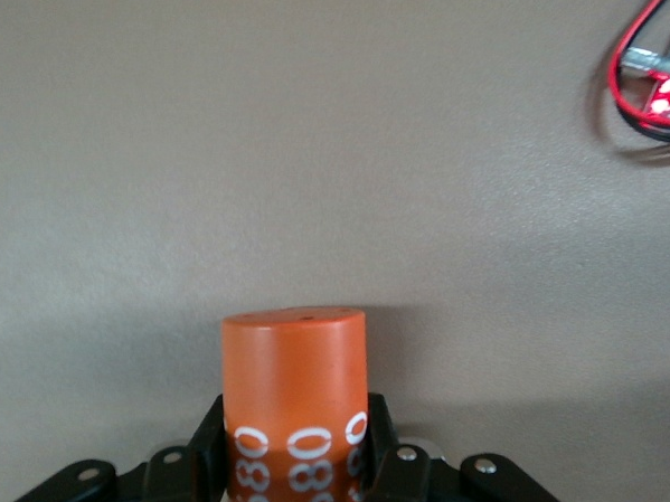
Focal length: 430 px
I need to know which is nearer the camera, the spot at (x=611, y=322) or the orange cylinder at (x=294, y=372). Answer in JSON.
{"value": "orange cylinder at (x=294, y=372)"}
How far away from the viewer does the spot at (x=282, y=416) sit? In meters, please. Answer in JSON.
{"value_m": 0.116}
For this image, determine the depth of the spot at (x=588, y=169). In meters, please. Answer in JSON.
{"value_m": 0.150}
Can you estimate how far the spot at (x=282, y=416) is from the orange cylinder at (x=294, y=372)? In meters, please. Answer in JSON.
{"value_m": 0.012}
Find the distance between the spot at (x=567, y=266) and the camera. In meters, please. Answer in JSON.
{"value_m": 0.149}
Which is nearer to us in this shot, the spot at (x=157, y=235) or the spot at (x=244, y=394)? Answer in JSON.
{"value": "spot at (x=244, y=394)"}
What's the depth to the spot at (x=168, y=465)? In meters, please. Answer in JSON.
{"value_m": 0.110}
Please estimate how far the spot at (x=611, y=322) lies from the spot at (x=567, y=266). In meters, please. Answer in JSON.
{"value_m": 0.023}
